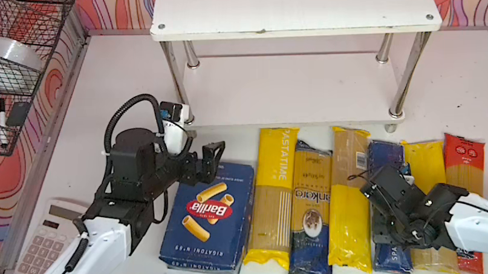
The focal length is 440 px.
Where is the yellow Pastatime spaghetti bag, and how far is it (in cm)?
(273, 204), 89.2 cm
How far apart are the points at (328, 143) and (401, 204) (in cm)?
33.9
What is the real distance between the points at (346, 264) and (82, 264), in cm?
49.4
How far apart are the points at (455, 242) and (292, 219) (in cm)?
34.9
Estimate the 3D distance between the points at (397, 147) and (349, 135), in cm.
10.6
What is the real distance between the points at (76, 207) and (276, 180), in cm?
39.6
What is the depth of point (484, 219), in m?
0.562
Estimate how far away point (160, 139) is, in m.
0.801
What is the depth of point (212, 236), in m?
0.814
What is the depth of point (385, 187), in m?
0.687
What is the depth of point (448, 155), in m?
0.981
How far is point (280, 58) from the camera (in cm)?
108.4
